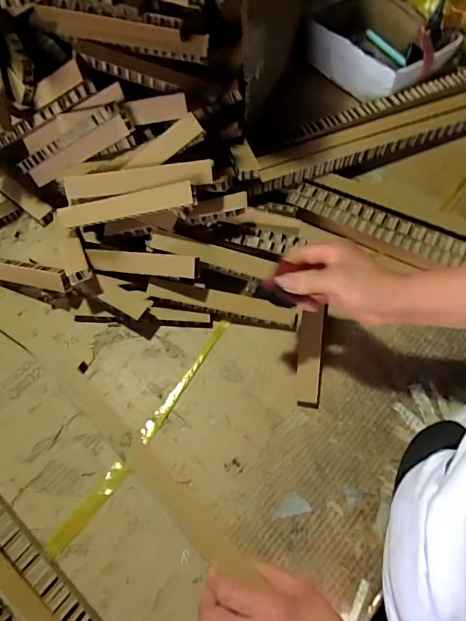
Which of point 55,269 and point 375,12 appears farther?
point 375,12

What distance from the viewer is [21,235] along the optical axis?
65.1 centimetres

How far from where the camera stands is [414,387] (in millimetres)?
558

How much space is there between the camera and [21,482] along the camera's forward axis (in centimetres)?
50.4

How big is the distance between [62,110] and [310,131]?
14.43 inches

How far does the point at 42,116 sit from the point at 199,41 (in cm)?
23.9

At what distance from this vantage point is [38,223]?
65.3cm

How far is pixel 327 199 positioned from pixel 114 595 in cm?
57.3

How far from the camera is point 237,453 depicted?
1.715 ft

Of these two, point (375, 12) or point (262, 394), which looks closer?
point (262, 394)

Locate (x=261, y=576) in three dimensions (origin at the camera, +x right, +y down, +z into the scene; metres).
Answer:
(0.025, 0.249, 0.406)

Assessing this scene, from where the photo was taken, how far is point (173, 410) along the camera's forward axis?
1.773 ft

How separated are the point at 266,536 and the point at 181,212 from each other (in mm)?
392

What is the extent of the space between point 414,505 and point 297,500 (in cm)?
17.2

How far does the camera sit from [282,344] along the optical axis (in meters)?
0.576

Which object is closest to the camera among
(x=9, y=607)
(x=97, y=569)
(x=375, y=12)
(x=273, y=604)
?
(x=273, y=604)

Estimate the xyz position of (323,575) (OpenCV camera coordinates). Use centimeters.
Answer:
(9.5, 28.6, 47.2)

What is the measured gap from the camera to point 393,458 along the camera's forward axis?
520 mm

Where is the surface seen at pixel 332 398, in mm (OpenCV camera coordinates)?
(122, 110, 550)

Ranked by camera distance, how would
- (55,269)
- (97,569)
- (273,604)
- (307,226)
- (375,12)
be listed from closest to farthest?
1. (273,604)
2. (97,569)
3. (55,269)
4. (307,226)
5. (375,12)

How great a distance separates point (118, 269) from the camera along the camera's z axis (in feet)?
1.846

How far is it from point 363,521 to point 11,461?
16.66 inches

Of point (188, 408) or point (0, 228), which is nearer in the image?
point (188, 408)
